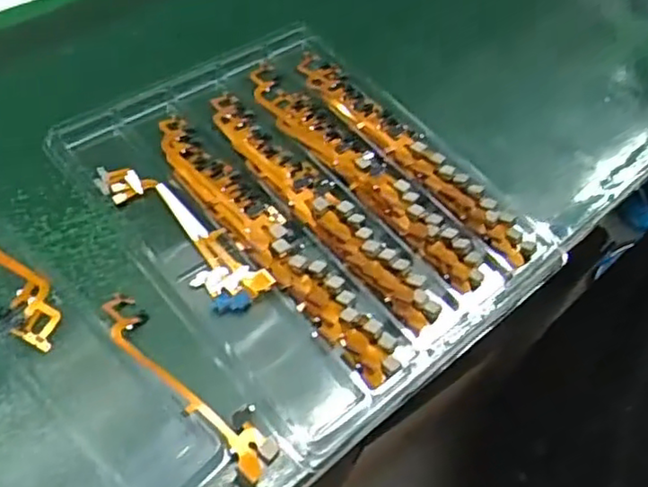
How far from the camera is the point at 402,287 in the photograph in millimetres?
395

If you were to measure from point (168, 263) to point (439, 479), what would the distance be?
29.51 inches

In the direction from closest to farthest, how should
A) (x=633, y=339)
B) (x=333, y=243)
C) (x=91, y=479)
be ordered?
(x=91, y=479) → (x=333, y=243) → (x=633, y=339)

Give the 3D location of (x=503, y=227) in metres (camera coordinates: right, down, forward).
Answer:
(0.118, -0.010, 0.437)

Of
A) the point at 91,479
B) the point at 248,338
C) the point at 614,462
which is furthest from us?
the point at 614,462

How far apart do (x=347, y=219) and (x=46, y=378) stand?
0.643 ft

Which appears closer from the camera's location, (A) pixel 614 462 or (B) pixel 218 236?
(B) pixel 218 236

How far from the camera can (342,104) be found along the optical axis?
1.621 ft

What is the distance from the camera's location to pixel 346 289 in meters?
0.393

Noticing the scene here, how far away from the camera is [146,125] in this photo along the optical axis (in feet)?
1.484

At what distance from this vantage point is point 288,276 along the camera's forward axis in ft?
1.289

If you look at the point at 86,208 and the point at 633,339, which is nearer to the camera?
the point at 86,208

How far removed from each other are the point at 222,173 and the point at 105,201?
7.6 centimetres

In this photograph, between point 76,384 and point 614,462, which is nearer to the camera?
point 76,384

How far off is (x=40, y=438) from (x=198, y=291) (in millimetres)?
112

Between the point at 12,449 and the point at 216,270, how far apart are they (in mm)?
139

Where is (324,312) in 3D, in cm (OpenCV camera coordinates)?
(0.0, 3.9, 38.0)

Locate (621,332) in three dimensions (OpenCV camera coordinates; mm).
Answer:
(375, 112, 836)

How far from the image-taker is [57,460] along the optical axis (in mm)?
317

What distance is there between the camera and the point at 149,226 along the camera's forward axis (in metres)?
0.406

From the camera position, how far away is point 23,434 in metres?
0.322

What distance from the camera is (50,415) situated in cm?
33.0

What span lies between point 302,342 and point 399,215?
11.2 cm
